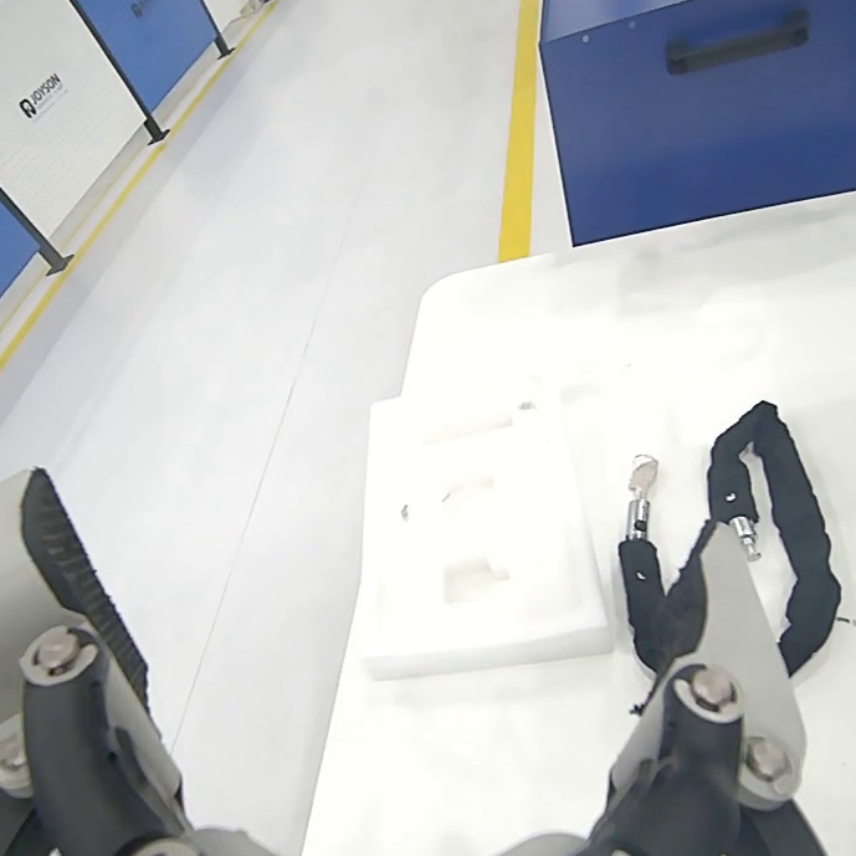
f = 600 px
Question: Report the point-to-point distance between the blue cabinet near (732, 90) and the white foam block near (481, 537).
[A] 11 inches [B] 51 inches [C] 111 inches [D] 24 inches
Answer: D

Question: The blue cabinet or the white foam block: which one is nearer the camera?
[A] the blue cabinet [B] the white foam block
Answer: B

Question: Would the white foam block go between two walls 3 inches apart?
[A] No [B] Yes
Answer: A

